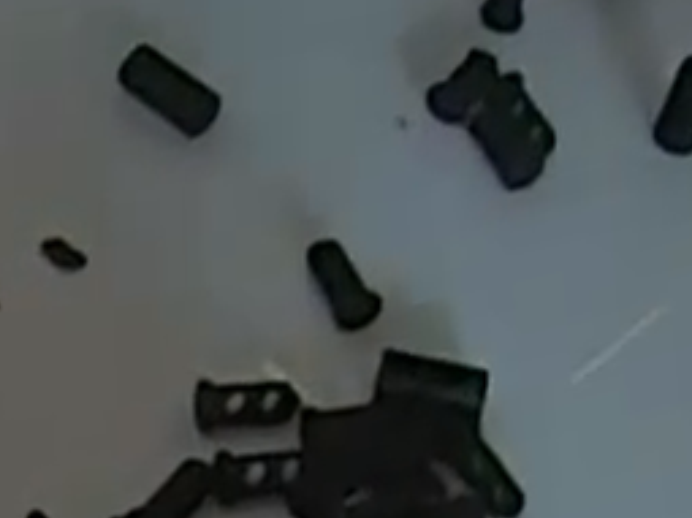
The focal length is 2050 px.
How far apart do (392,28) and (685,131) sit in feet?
0.187

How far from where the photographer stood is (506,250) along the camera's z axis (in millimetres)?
361

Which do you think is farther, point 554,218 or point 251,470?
point 554,218

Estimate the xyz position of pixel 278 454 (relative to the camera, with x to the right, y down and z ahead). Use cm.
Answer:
(-1.1, 3.1, 32.3)

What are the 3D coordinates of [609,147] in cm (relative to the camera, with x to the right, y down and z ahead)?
(4.8, -2.0, 37.7)

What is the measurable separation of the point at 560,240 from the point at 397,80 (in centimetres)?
4.4

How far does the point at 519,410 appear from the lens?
1.103 feet

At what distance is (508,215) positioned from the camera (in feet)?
1.199

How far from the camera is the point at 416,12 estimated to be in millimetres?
388

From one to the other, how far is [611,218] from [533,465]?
0.058 m

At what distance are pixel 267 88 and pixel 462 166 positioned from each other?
0.039 metres

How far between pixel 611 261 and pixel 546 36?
50 millimetres

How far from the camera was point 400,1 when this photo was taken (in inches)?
15.32

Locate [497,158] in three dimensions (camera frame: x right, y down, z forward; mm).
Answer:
(27, -18, 369)

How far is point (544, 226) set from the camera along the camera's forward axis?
1.198 ft

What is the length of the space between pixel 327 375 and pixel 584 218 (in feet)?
0.191

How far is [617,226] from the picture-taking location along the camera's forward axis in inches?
14.43

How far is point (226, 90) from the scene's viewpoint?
373 mm

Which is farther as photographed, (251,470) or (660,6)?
(660,6)

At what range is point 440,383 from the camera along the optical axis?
33.3 cm
